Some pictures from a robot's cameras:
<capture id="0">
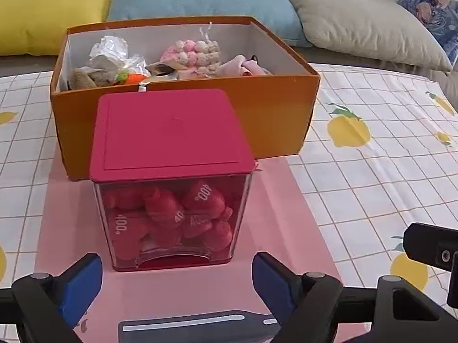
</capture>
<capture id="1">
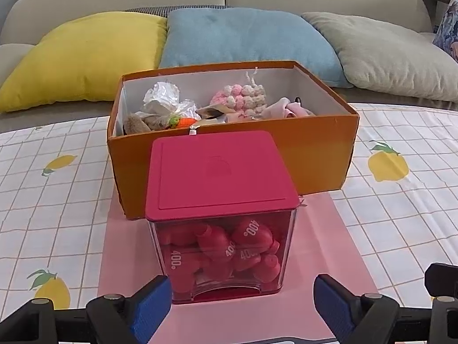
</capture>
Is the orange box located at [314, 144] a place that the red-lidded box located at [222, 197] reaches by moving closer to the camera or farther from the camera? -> Farther.
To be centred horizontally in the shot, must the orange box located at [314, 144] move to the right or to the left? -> Left.
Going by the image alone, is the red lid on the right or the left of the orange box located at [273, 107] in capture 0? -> Left.
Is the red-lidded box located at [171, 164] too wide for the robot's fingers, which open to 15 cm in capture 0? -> No.
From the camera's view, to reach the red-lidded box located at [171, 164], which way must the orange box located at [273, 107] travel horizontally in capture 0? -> Left.
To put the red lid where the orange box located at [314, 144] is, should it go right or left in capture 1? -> Right.
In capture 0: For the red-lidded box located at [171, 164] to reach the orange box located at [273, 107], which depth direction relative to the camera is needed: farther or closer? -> Farther.
